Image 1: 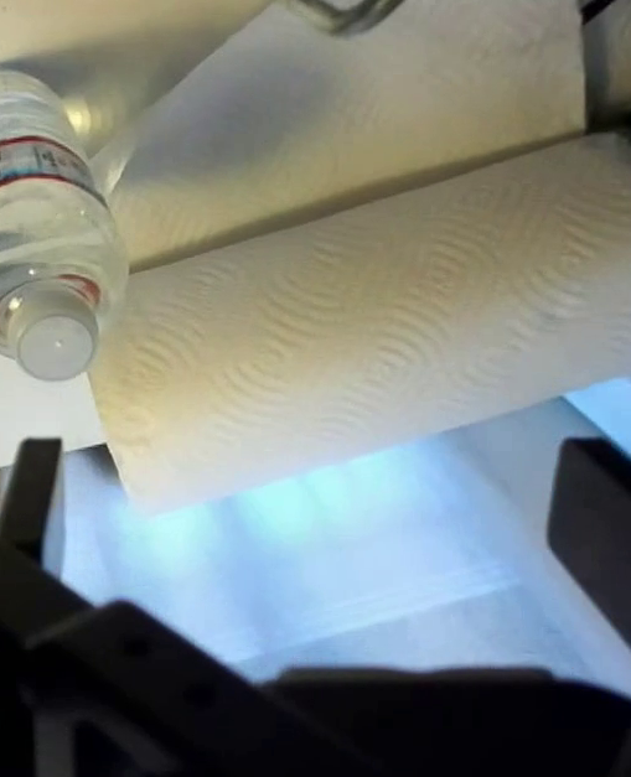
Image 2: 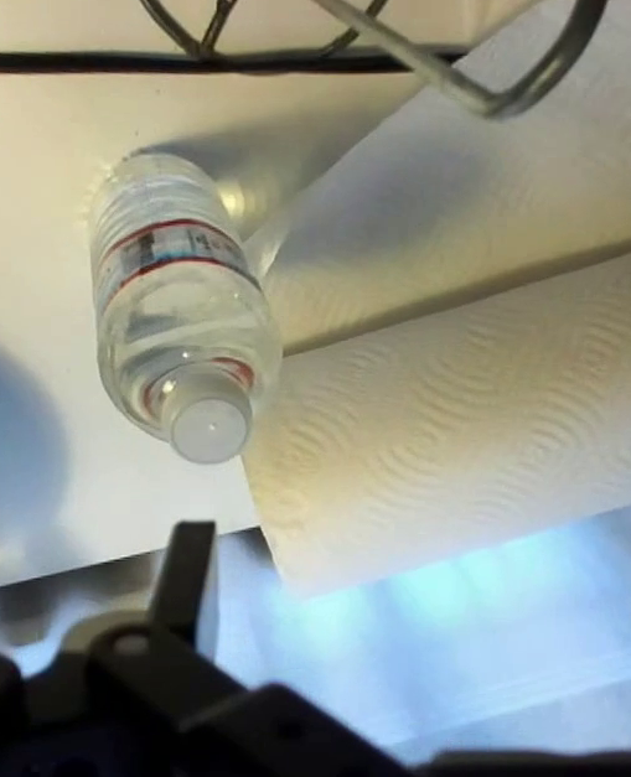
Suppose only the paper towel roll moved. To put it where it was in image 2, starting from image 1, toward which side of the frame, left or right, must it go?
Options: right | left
right
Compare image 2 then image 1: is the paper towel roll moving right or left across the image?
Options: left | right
left
